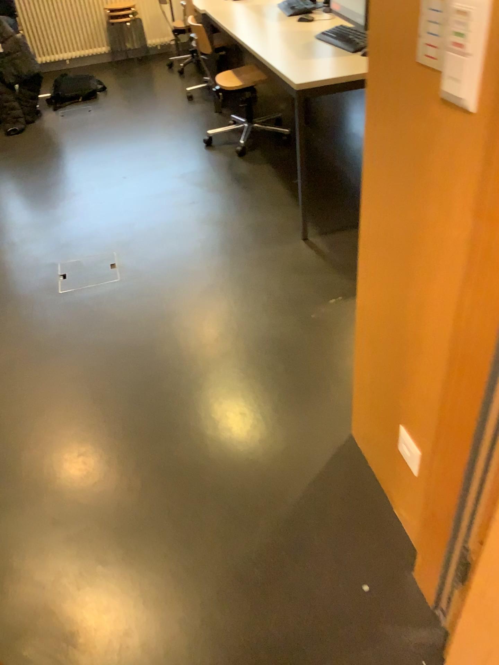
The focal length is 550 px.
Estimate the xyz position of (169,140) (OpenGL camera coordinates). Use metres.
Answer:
(-0.59, 1.37, -4.08)

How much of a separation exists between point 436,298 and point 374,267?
0.27 m

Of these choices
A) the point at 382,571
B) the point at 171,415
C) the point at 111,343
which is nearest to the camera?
the point at 382,571

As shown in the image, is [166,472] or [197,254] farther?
[197,254]

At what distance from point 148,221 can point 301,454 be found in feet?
5.92

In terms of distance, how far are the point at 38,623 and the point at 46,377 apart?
0.95 metres

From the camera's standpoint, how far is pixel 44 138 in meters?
4.41

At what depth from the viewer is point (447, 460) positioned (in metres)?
1.04

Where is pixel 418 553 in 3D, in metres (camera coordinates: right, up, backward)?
(0.40, -0.54, -1.31)

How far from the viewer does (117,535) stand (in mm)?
1542

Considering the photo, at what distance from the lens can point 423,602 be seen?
131 centimetres

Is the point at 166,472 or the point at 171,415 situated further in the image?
the point at 171,415

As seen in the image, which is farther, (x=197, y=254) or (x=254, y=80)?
(x=254, y=80)

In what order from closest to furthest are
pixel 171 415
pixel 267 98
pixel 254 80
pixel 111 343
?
pixel 171 415, pixel 111 343, pixel 254 80, pixel 267 98

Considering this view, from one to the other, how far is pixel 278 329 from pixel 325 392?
0.39 metres

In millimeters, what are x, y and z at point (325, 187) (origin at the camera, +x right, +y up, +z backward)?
(440, 796, -3176)

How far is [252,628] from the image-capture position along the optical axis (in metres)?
1.31

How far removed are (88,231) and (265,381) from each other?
157 centimetres

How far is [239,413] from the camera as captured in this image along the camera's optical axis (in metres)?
1.87

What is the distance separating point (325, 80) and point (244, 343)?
119 cm

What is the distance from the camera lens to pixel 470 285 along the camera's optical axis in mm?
853

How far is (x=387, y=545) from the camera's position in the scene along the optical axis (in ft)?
4.74

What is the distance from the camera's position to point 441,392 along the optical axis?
1.00 meters
